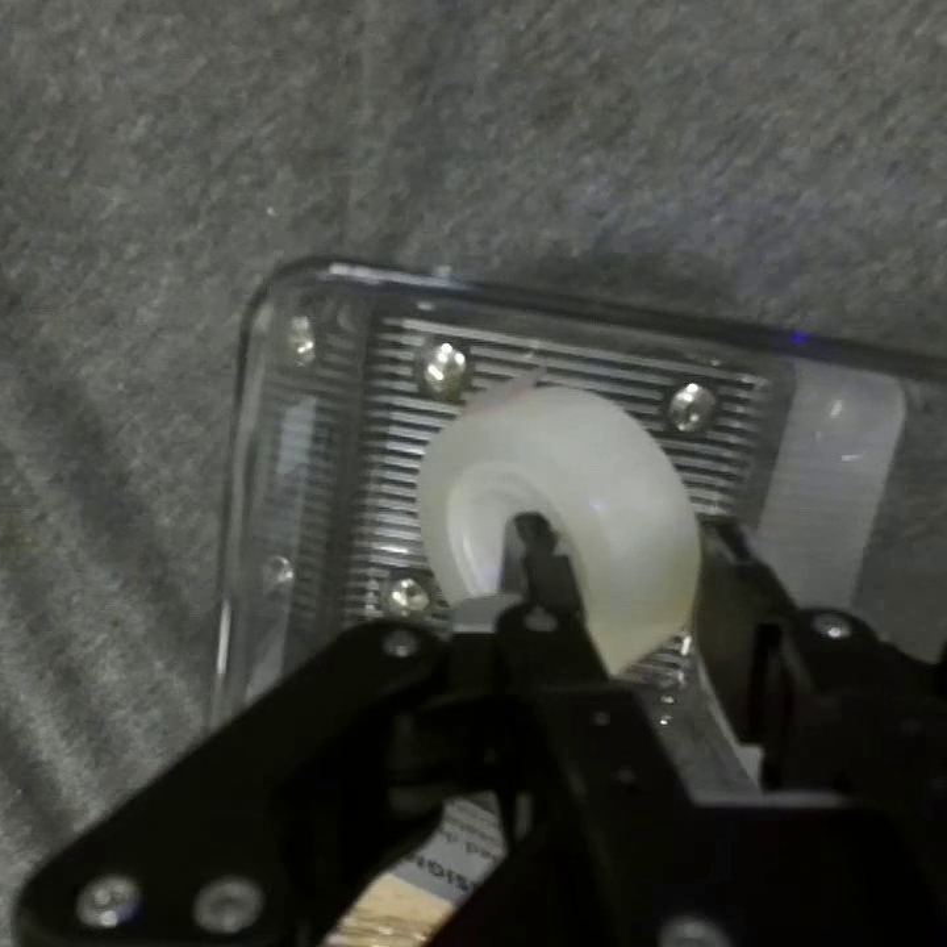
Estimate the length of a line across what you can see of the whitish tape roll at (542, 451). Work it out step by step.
Actual span ≈ 5.7 cm
Edge pixels: (425, 453), (697, 576)
Apparent span = √((697 − 425)² + (576 − 453)²) = 299 px
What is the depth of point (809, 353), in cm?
17.9
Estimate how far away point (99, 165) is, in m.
0.188
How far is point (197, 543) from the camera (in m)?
0.210
